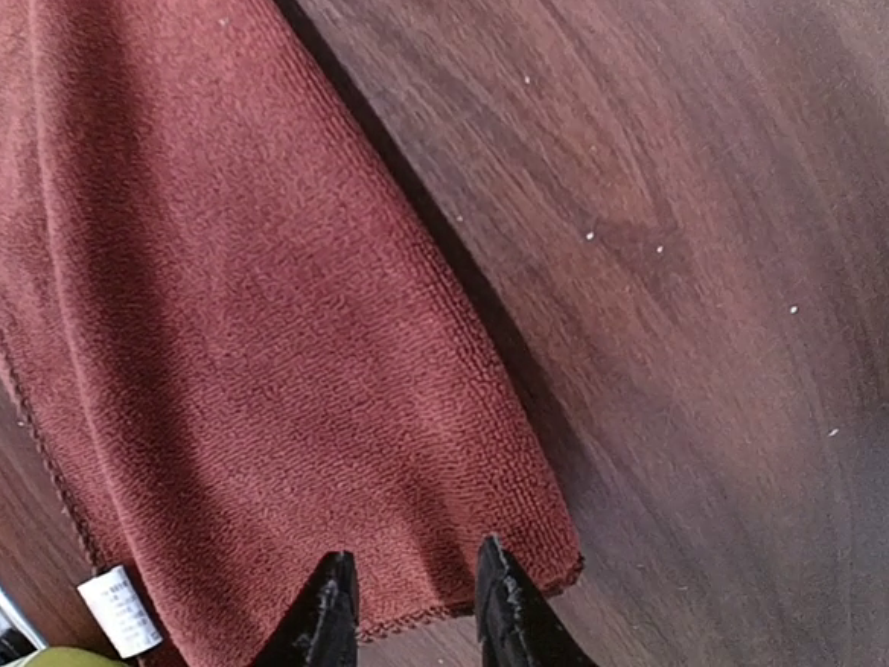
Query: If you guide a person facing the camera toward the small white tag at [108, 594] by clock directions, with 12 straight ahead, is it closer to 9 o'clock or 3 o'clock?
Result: 3 o'clock
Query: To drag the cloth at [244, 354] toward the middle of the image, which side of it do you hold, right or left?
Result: right
